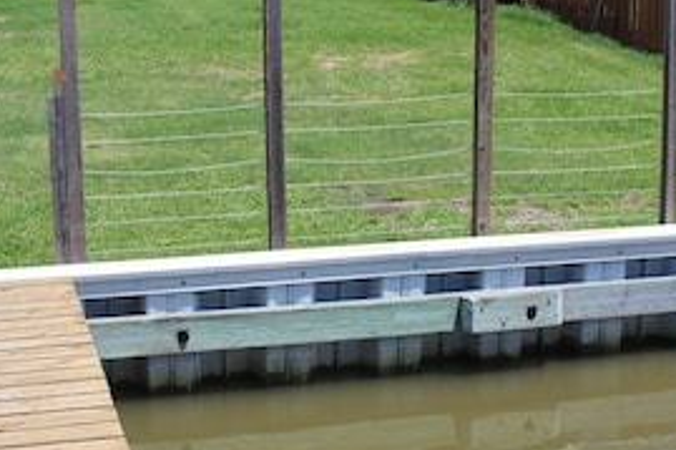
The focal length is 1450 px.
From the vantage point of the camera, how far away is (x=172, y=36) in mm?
17556

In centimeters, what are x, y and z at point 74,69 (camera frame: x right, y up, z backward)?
(-147, 87, -810)

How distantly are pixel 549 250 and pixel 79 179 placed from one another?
279 centimetres

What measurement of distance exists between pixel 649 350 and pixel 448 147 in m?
3.65

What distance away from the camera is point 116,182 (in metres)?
11.3

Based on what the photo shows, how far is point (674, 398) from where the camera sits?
8.38 meters

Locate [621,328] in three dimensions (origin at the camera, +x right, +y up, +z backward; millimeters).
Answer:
(1776, -646, -9134)

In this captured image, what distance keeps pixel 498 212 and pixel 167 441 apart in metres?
3.77

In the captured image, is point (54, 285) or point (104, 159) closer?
point (54, 285)

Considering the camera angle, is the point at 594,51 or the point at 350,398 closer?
the point at 350,398

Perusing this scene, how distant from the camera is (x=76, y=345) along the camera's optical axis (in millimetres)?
6691

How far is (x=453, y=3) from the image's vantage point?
20.2 m

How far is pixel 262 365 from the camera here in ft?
27.6

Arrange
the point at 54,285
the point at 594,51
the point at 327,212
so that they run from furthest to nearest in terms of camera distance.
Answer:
1. the point at 594,51
2. the point at 327,212
3. the point at 54,285

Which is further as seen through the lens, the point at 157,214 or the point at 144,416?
the point at 157,214

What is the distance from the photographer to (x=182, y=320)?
8.00m

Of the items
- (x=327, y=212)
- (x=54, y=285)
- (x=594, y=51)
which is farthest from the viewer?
(x=594, y=51)

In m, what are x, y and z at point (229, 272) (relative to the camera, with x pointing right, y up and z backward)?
(-0.60, -0.27, -8.11)

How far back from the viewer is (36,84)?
15090 millimetres

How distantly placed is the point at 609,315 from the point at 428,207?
2112mm

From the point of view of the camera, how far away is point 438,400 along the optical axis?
27.2ft

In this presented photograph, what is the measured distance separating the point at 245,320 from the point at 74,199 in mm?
1178

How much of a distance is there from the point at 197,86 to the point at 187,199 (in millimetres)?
4533
